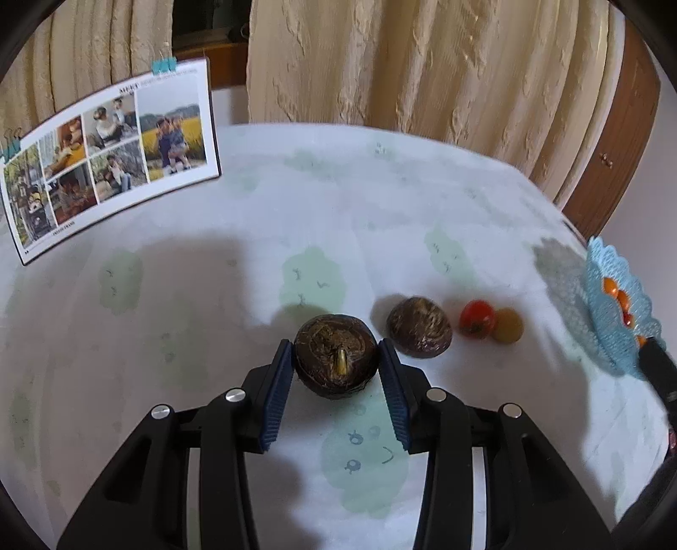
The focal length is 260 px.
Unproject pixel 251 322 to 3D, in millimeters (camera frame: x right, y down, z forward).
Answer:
(-50, 25, 148)

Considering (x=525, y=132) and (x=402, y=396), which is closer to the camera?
(x=402, y=396)

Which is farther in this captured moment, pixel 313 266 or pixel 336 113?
pixel 336 113

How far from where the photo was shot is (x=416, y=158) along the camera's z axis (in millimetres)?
339

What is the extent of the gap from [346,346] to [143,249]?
0.609 feet

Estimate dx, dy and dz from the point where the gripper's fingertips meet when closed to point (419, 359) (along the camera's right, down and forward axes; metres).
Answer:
(0.050, 0.013, 0.015)

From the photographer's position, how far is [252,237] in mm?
194

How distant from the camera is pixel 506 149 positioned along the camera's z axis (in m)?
0.597

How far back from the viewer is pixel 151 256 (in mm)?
169

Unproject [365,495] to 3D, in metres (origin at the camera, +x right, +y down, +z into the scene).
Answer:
(0.014, 0.104, 0.093)

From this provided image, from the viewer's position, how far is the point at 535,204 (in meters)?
0.341

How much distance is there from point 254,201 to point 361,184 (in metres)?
0.114

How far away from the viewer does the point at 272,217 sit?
0.697ft

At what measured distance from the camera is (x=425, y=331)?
13.7 cm

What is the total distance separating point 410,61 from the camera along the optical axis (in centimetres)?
37.1

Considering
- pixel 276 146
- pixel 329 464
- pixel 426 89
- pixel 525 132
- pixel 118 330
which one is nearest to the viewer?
pixel 329 464

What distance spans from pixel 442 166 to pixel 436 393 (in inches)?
14.11

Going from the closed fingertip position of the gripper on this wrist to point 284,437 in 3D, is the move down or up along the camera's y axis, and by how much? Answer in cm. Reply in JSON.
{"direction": "down", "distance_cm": 4.3}

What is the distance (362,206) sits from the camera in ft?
0.782

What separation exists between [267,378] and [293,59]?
1.914 ft

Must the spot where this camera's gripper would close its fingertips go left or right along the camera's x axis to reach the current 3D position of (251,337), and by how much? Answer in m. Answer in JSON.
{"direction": "left", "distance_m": 0.048}

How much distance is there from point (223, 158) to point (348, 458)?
325 millimetres

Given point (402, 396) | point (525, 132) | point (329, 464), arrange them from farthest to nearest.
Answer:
point (525, 132) → point (329, 464) → point (402, 396)

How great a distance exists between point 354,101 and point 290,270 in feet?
1.423

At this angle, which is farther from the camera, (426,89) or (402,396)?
(426,89)

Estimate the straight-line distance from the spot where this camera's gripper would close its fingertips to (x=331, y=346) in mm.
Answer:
27

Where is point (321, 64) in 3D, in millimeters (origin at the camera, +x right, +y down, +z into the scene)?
(-30, -432, 391)
